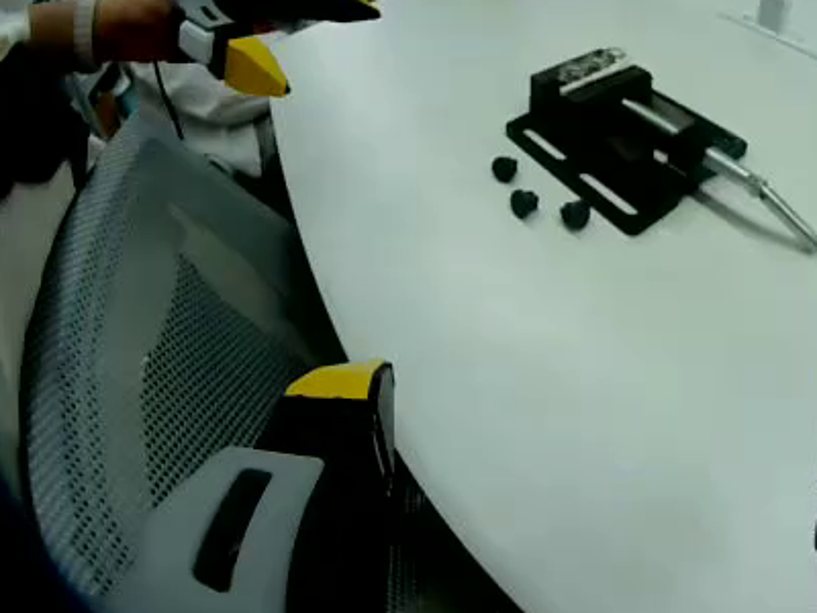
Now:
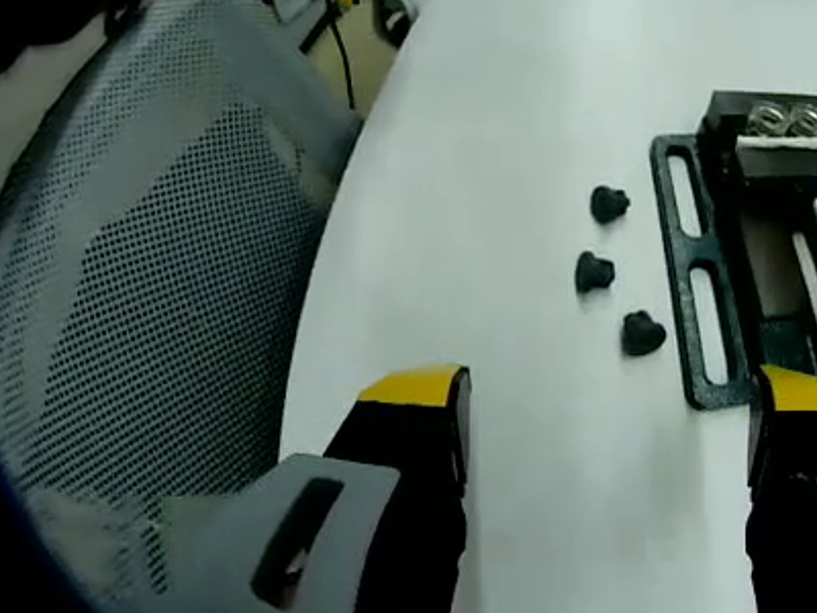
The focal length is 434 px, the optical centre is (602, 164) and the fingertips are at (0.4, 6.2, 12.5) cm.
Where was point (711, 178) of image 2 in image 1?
[557, 119]
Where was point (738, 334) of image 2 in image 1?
[625, 186]
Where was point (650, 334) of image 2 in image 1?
[577, 207]
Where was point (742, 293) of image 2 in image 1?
[612, 162]
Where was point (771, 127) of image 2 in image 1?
[576, 75]
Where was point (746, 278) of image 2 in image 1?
[610, 153]
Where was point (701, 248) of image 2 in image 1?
[571, 163]
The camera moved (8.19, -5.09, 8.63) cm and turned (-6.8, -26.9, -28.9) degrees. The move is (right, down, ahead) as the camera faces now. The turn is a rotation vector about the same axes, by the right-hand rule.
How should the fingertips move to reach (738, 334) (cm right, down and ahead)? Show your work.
In image 1: (625, 186)
Lens distortion: too large to triangulate
Depth ≈ 16.9 cm
Right of the camera ≈ 5.8 cm
Down from the camera ≈ 7.2 cm
From the fingertips = (right, down, depth) − fingertips = (5.8, 7.2, 16.9) − (0.4, 6.2, 12.5) = (5.4, 1.0, 4.4) cm
If I closed now, would that point be between the fingertips? no
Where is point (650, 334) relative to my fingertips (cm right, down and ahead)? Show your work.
In image 1: (577, 207)
Lens distortion: small
Without the rotation = (577, 207) rotated by (6.8, 26.9, 28.9) degrees = (776, 193)
Shift in y = 193 − 334 = -141 px
Pixels from centre = 193 − 164 = 29 px
Depth = (focal length × move down − pixels from centre × move ahead) / shift = (434 × (-5.09) − 29 × 8.63) / (-141) = (-2209.06 − 250.27) / (-141) = -2459.33 / (-141) = 17.4 cm
Right of the camera ≈ 2.0 cm
Down from the camera ≈ 7.2 cm
From the fingertips = (right, down, depth) − fingertips = (2.0, 7.2, 17.4) − (0.4, 6.2, 12.5) = (1.6, 1.0, 4.9) cm
If I closed now, would that point be between the fingertips? no
